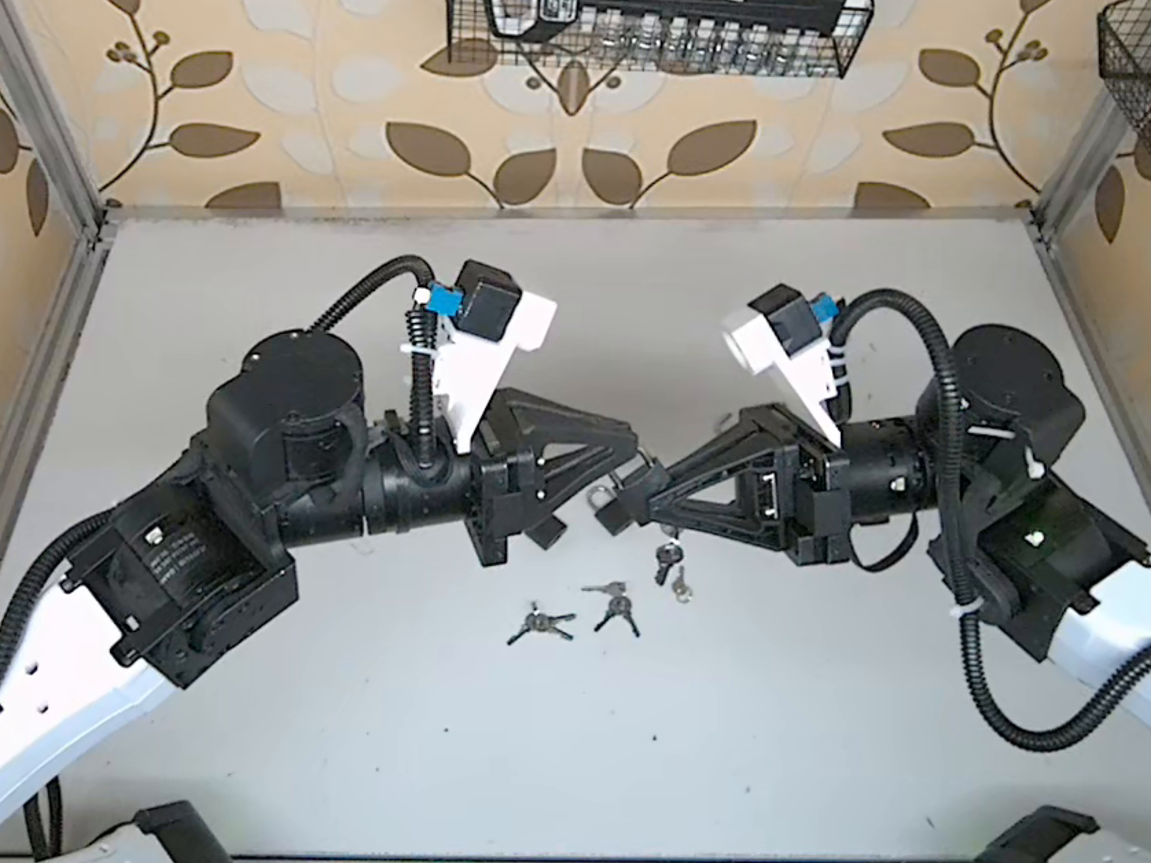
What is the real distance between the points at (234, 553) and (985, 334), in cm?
40.1
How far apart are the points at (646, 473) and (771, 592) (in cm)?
40.9
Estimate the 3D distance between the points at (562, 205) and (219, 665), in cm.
86.5
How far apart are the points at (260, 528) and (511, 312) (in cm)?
16.4
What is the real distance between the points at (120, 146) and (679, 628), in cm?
83.4
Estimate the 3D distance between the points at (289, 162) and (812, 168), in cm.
62.8
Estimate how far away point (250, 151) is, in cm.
119.7
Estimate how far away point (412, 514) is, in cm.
51.8
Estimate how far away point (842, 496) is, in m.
0.54
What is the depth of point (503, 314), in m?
0.51
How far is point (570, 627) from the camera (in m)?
0.91
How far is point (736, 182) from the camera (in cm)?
122.8
